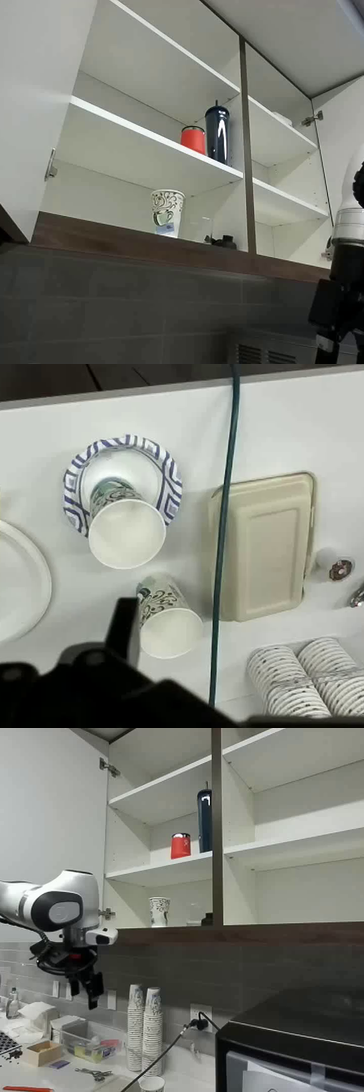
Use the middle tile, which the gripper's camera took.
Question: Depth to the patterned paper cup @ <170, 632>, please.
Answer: 62.2 centimetres from the camera.

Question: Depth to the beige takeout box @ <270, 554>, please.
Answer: 63.5 centimetres from the camera.

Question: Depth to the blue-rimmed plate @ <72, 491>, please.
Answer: 56.4 centimetres from the camera.

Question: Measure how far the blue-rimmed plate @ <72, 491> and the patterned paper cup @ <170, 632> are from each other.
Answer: I'd say 22.5 centimetres.

